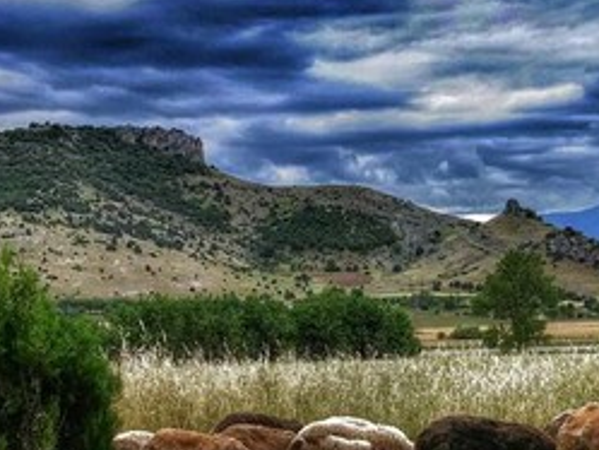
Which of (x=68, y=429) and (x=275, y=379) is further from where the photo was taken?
(x=275, y=379)

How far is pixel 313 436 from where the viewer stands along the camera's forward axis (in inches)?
474

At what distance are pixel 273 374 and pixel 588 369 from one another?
7.50 metres

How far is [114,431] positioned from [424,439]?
3.33m

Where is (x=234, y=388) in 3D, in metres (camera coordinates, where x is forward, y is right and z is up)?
(17.33, -1.08, -2.72)

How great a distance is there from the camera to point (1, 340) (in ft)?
33.9

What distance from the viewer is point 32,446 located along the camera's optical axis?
1024 centimetres

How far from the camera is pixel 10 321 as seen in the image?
10.4 m

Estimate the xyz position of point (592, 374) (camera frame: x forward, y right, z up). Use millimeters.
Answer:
(21267, 5986, -3049)

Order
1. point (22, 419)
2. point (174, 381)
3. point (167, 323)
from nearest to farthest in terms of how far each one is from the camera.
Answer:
point (22, 419) < point (174, 381) < point (167, 323)

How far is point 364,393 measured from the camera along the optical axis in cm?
1844

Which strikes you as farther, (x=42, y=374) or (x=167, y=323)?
(x=167, y=323)

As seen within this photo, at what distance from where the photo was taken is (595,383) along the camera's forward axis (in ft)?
66.0

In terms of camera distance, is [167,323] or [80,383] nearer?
[80,383]

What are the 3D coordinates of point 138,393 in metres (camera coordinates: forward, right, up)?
(16.03, -2.48, -2.59)

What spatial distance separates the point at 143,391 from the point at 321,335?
1531 inches

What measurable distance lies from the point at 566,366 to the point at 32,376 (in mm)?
14851

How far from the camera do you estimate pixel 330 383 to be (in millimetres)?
18694

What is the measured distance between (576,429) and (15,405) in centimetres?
577

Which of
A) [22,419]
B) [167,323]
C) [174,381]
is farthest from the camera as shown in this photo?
[167,323]

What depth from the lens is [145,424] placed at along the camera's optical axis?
15.2 meters

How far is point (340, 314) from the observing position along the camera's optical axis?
5593cm

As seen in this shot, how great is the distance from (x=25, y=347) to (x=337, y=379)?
9.60 metres
